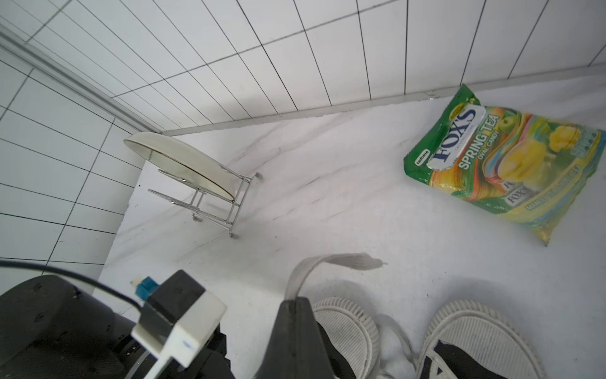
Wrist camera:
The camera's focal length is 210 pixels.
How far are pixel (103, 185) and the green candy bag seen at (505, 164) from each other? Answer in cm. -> 85.4 cm
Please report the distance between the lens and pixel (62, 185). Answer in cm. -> 52.1 cm
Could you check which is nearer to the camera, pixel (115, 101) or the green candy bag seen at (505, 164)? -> the green candy bag seen at (505, 164)
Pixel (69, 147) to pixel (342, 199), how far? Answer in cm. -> 68.0 cm
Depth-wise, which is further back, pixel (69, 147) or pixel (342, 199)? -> pixel (69, 147)
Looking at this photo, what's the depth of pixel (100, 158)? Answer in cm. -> 58.7 cm
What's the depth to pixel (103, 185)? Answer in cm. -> 59.4 cm
